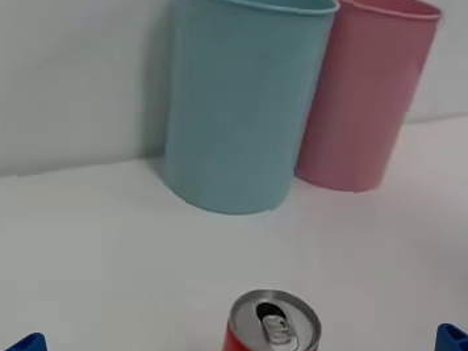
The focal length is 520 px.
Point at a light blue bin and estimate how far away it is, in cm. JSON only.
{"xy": [245, 74], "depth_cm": 48.3}
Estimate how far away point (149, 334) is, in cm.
39.8
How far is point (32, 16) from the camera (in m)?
0.493
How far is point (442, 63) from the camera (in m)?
0.838
